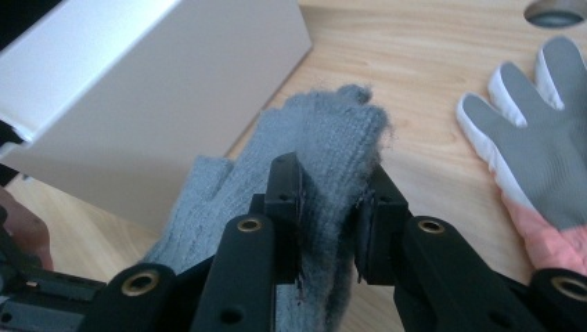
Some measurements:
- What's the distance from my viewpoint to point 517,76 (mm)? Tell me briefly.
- Roughly 230 mm from the viewpoint.
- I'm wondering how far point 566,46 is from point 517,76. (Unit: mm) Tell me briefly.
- The distance is about 36 mm.
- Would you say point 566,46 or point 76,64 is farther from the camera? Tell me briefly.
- Point 76,64 is the more distant one.
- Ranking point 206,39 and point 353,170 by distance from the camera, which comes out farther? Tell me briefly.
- Farther: point 206,39
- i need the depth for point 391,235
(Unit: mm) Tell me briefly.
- That's 77 mm.
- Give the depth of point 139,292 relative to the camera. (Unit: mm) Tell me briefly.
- 55 mm from the camera.
